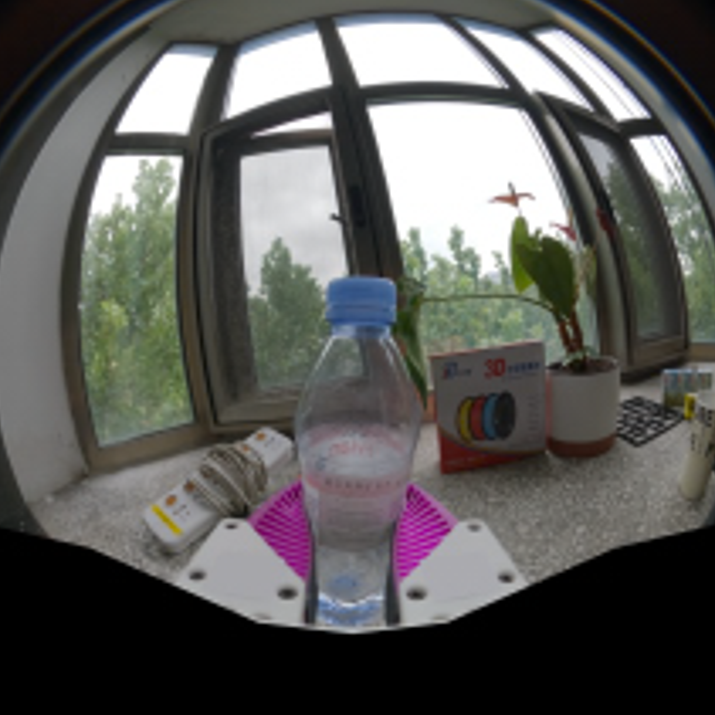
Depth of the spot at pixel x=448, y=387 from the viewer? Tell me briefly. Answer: The depth is 470 millimetres.
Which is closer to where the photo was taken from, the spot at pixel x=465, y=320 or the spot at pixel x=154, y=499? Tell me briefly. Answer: The spot at pixel x=154, y=499 is the nearer one.
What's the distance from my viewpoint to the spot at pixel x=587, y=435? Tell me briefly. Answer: Roughly 373 millimetres.
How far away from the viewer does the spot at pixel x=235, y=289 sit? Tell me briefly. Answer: Roughly 829 millimetres from the viewpoint.
